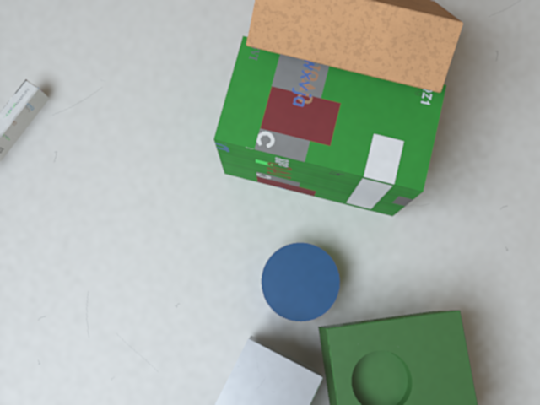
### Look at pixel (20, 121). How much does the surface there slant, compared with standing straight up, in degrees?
0°.

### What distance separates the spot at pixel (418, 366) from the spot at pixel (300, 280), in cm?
7.8 centimetres.

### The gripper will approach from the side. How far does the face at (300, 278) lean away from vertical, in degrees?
90°.

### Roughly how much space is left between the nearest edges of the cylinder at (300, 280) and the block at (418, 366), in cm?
0.6 centimetres.

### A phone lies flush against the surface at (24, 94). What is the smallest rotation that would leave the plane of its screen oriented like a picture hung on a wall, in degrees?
89°.

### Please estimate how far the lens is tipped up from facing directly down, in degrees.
10°.

